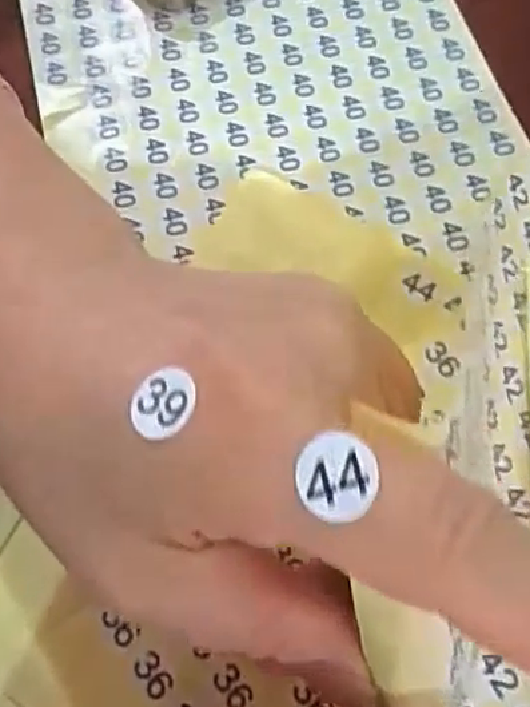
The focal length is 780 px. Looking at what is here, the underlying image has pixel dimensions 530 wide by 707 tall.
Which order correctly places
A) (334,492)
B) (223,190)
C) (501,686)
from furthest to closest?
(223,190) > (501,686) > (334,492)

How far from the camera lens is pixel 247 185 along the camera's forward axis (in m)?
0.244

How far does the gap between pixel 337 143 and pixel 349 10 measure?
5.8 centimetres

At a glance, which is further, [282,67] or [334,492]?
[282,67]

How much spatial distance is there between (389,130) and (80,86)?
10.8 cm

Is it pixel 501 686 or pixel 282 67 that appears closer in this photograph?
pixel 501 686

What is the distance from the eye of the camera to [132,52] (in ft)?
0.861

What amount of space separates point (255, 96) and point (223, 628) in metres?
0.170

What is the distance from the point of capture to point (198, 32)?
10.50 inches

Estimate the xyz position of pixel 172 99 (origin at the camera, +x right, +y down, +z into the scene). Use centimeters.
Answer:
(-3.2, -8.8, 25.7)

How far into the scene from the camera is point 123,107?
254 millimetres

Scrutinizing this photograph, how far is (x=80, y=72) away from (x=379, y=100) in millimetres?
105

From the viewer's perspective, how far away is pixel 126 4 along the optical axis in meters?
0.268

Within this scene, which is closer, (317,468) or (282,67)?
(317,468)

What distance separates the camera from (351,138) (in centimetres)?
25.6

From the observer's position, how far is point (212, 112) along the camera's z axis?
0.256 metres

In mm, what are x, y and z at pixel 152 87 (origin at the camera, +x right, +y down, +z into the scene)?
(-39, -93, 258)

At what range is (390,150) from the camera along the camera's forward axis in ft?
0.838

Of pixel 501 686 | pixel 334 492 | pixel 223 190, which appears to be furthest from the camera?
pixel 223 190

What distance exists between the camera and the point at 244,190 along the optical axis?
0.801ft

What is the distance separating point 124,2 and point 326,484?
0.215m

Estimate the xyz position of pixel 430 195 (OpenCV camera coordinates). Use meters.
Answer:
(0.053, -0.052, 0.250)

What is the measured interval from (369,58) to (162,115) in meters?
0.077
